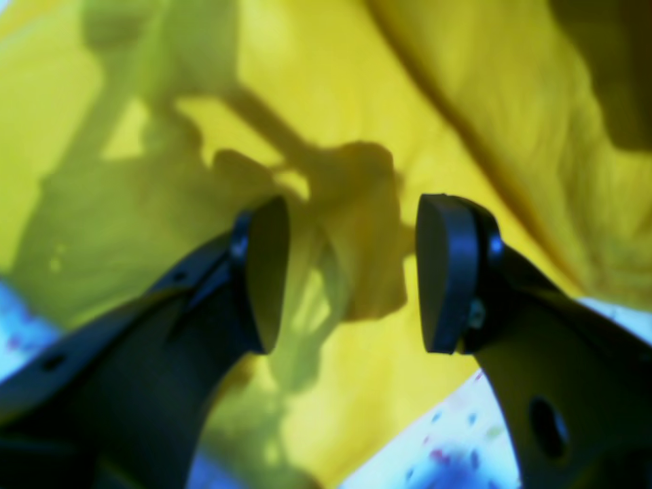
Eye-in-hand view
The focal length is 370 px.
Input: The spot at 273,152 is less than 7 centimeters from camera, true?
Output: no
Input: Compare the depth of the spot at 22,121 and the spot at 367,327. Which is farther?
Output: The spot at 367,327 is more distant.
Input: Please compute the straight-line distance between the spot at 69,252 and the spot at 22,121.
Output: Straight line: 4.6 centimeters.
